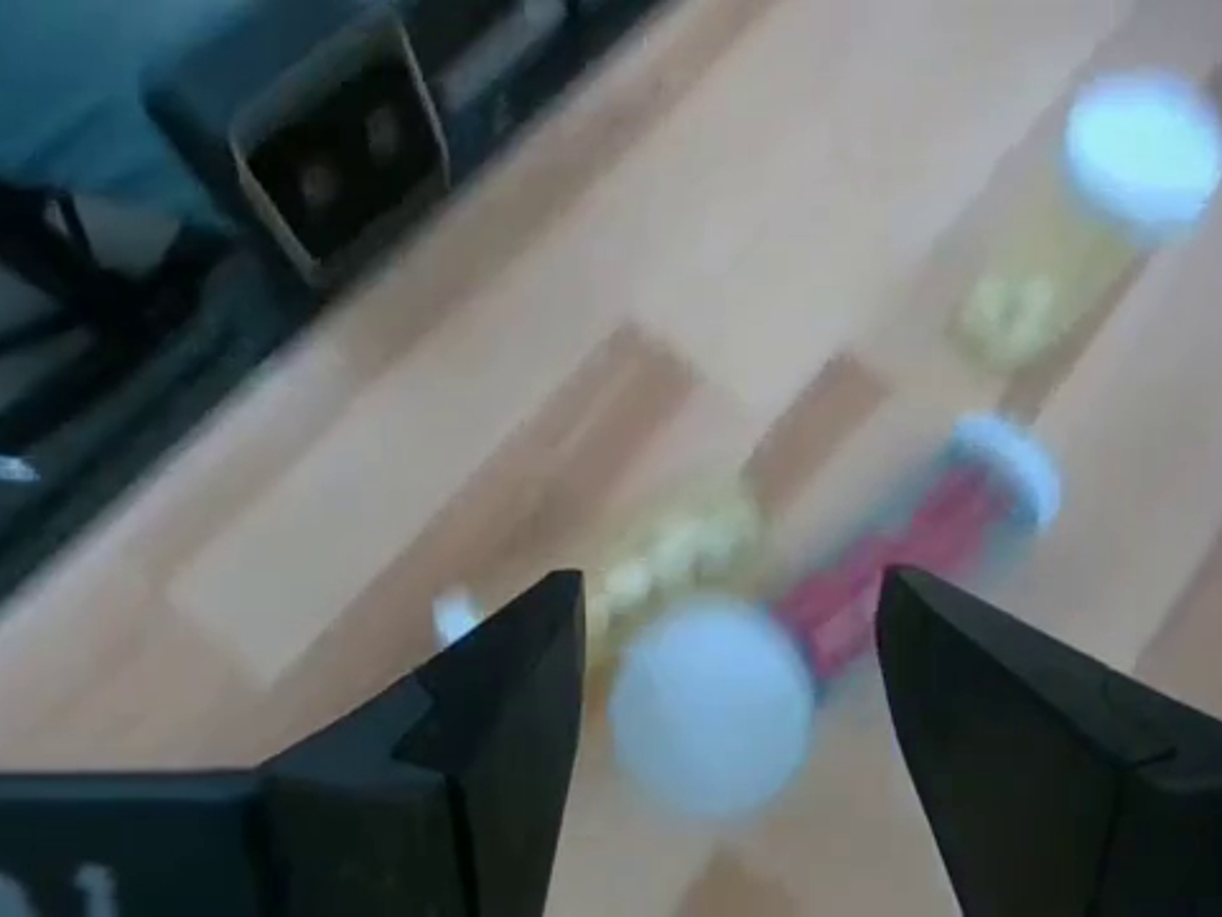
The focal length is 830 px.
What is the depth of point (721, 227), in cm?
20.3
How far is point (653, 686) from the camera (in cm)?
10.5
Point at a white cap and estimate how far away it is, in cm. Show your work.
Position in the image: (1146, 136)
Edge pixels: (1075, 105), (1218, 187)
Span in the image = sqrt((1218 - 1075)^2 + (187 - 105)^2) = 165 px
Physical span: about 2.6 cm
Distance from the camera = focal length * physical span / span in the image = 830 * 2.6 / 165 = 13.1 cm
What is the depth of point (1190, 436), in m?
0.18
